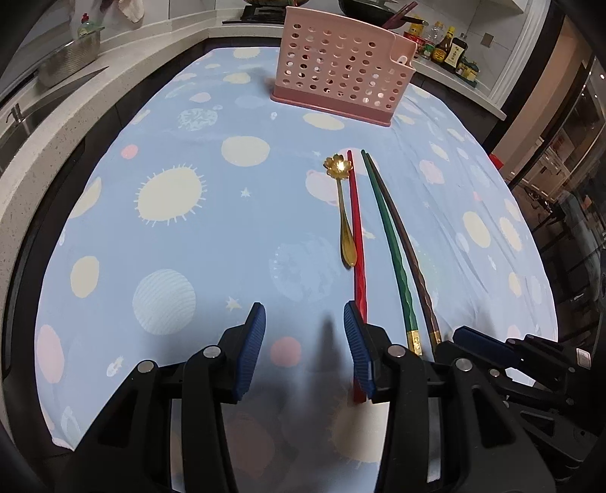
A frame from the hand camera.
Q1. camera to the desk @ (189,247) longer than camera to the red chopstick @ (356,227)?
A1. nope

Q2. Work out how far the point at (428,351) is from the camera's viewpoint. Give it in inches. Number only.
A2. 5.7

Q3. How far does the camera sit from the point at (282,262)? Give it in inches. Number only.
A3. 6.4

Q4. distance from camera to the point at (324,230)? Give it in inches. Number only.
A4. 7.2

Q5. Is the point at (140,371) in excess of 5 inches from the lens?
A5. nope

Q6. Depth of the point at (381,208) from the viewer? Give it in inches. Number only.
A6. 8.1

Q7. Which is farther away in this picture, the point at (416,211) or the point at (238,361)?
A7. point at (416,211)

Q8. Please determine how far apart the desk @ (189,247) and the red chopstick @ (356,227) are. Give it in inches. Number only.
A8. 5.2

